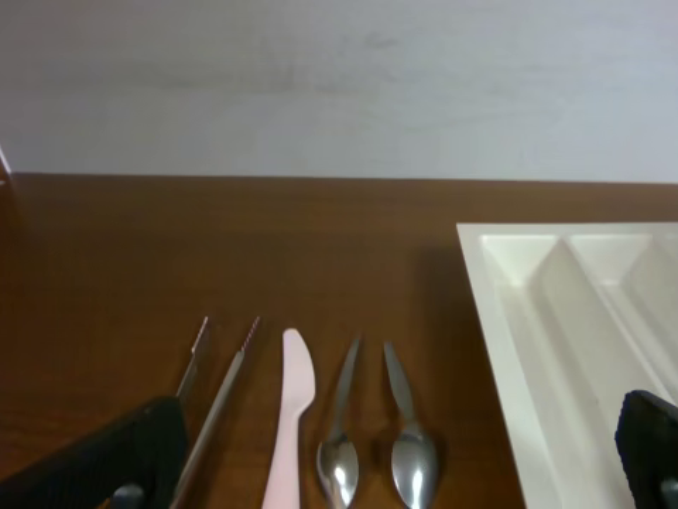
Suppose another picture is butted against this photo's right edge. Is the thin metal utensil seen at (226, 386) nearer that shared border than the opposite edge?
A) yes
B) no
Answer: B)
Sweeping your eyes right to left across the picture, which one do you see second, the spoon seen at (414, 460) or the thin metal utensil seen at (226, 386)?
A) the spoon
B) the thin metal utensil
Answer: B)
